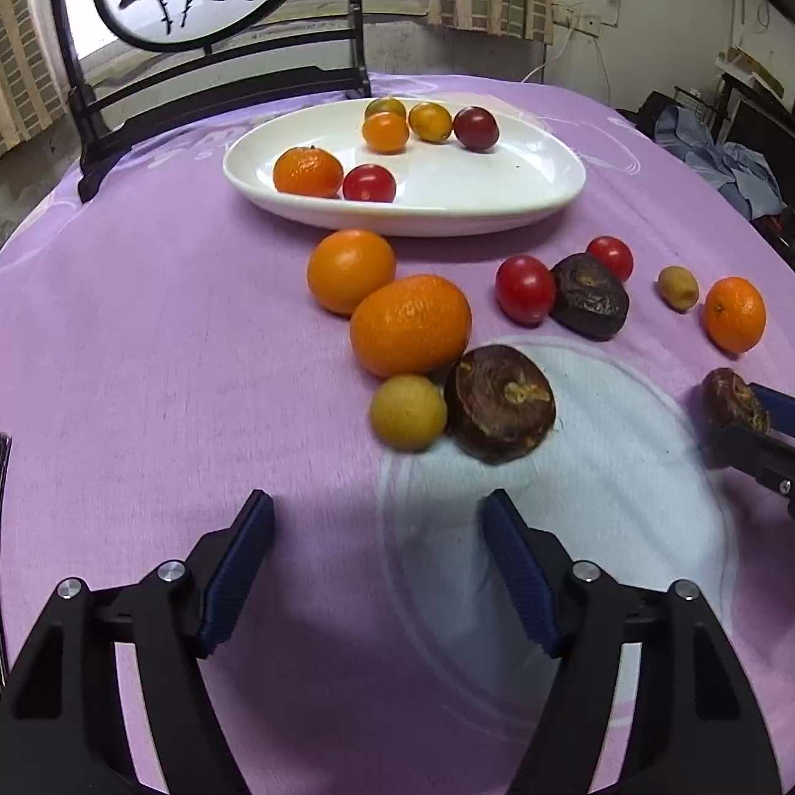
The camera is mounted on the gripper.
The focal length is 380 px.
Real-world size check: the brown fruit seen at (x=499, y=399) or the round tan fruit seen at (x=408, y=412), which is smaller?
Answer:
the round tan fruit
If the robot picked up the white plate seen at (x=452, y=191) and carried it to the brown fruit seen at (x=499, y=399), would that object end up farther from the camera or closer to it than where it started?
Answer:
closer
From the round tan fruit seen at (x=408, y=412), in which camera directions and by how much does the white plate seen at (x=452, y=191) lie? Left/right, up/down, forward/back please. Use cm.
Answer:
right by 4.0cm, then up by 14.3cm, then forward by 10.1cm
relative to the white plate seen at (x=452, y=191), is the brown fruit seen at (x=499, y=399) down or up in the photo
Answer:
down
